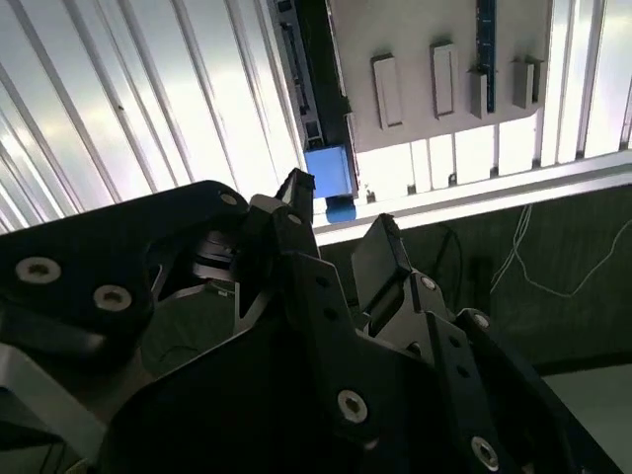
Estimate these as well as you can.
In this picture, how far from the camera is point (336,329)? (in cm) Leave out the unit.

8.1

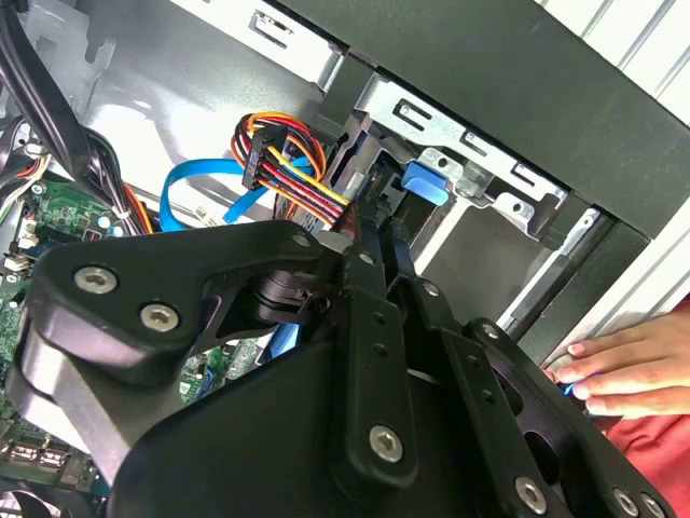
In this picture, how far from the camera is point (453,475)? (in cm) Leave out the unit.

7.4

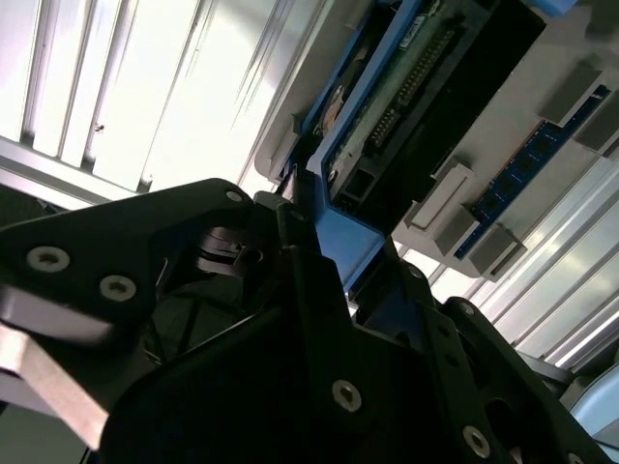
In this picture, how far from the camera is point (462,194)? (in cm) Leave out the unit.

27.5

